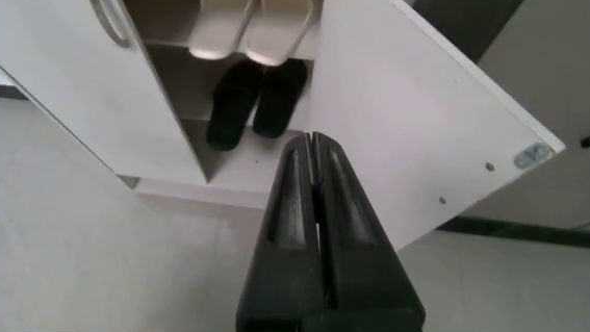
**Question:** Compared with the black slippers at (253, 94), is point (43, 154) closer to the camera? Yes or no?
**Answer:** No

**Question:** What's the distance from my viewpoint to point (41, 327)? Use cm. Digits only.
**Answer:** 85.7

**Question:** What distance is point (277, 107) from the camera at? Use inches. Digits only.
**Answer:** 27.2

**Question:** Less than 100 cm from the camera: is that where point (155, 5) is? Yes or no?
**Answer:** Yes

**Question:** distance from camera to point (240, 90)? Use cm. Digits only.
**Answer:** 70.9

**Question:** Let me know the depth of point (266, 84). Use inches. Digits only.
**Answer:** 27.9

